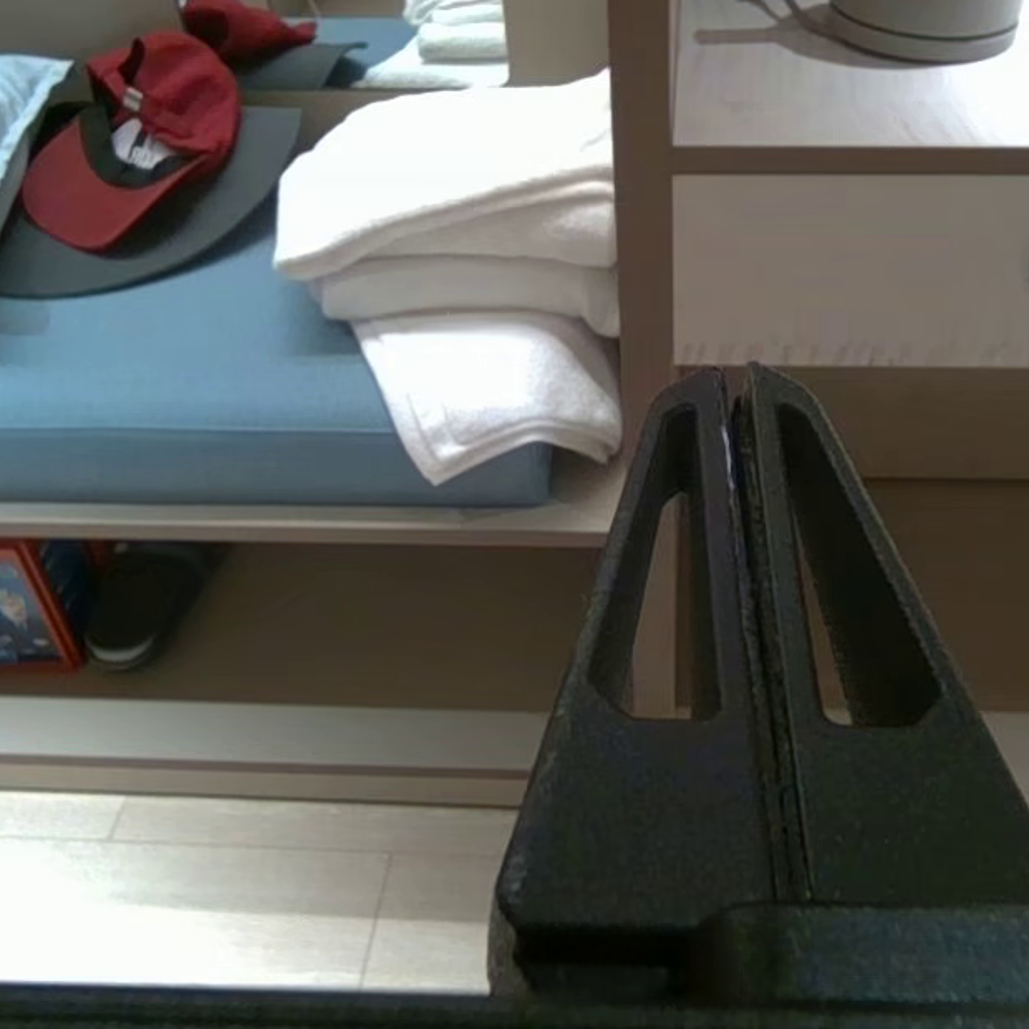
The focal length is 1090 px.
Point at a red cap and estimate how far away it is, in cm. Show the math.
Position in the image: (143, 144)
Edge pixels: (25, 207), (224, 63)
Size in pixels = √((224 - 25)² + (207 - 63)²) = 246 px
True size ≈ 23.9 cm
Depth = focal length · true size / size in pixels = 1090 · 23.9 / 246 = 105.9 cm
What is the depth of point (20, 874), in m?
1.130
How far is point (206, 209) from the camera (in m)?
1.047
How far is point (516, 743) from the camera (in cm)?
114.5
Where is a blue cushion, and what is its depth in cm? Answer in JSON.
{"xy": [173, 388], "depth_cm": 89.9}
